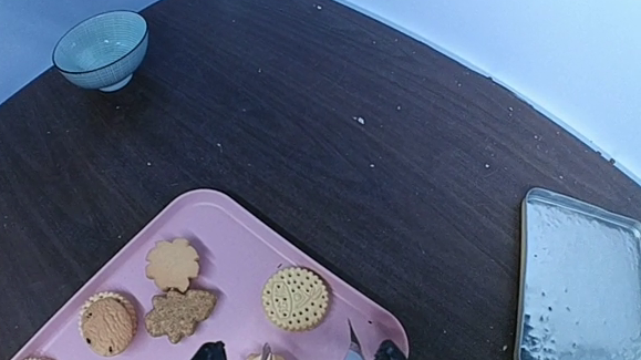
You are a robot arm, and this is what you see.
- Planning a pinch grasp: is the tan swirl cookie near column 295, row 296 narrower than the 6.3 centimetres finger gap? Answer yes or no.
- yes
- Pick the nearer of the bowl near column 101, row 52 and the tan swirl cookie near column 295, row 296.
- Should be the tan swirl cookie.
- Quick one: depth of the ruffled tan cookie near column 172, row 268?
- Maybe 26.2 centimetres.
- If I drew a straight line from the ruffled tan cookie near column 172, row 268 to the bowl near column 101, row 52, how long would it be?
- About 27.9 centimetres, straight-line.
